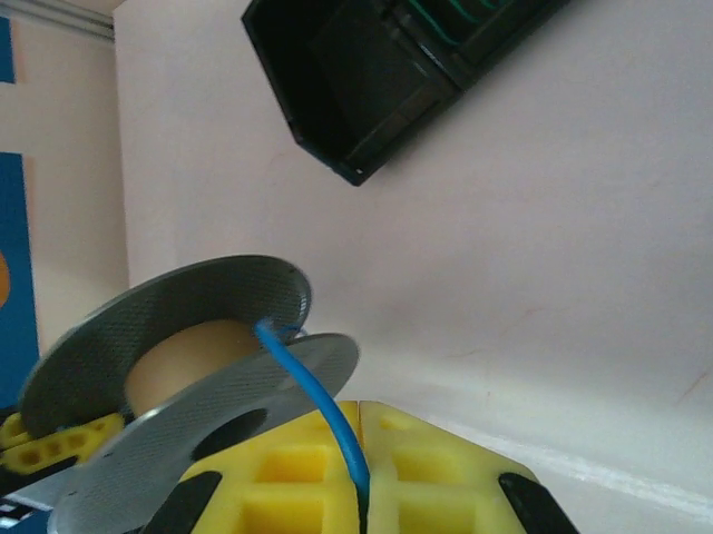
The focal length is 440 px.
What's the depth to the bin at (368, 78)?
~399 mm

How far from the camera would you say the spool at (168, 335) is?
~264 mm

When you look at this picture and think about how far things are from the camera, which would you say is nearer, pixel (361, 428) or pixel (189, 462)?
Pixel (361, 428)

